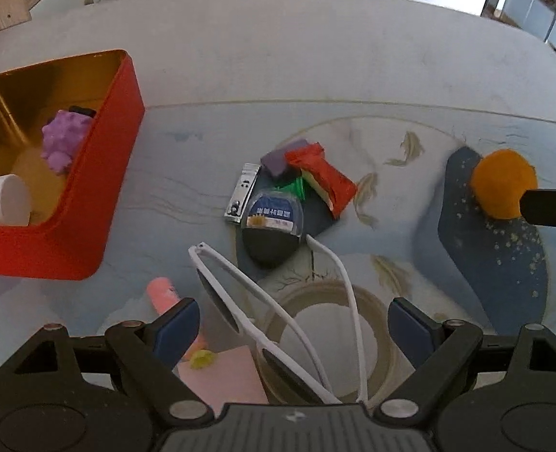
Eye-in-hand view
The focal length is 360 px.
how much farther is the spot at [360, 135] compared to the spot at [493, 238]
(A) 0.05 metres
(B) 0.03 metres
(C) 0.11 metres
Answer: (A)
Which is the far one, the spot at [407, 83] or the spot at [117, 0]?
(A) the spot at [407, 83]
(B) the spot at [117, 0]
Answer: (B)
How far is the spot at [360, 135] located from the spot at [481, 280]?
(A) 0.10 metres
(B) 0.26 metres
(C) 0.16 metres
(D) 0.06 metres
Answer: (C)
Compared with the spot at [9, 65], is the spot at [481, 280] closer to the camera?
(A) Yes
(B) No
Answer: (A)
